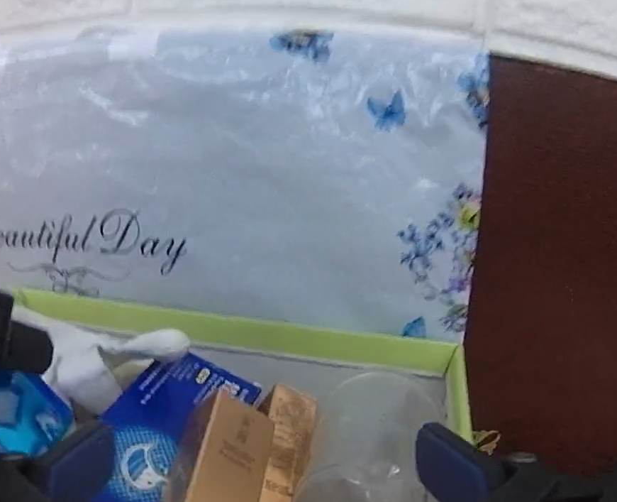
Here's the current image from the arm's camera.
the blue packet near (x=162, y=443) z-depth	210 millimetres.
z offset the green box near (x=461, y=378) from the gold carton near (x=223, y=474)	54 millimetres.
the green box near (x=461, y=378) distance from the surface at (x=106, y=274)	208 millimetres.
depth of the brown board near (x=616, y=280)	252 millimetres.
